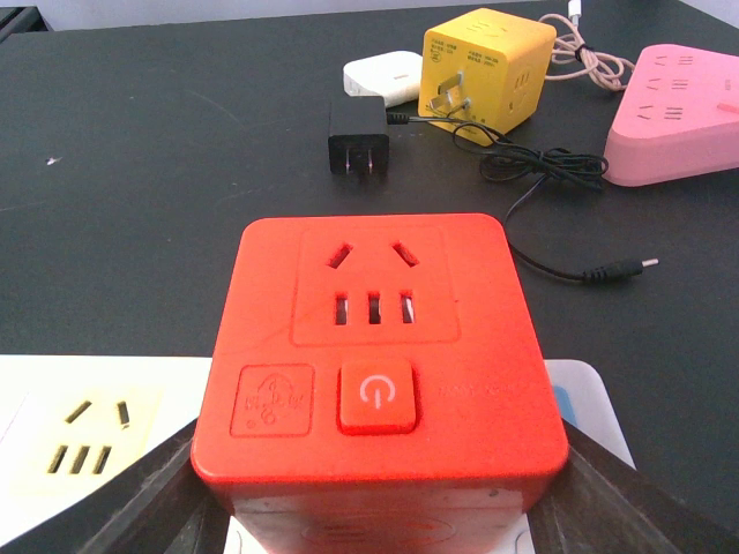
- 0.56 inches of clearance, enough for the plug @ [358, 124]?
- No.
- What's the depth to the plug @ [358, 124]? Roughly is fine. Tell me briefly.
- Depth: 10 inches.
- How much distance lies between the pink power strip @ [676, 124] and the plug @ [358, 124], point to point? Roughly is fine. Tell me briefly.
- Straight line: 7 inches.
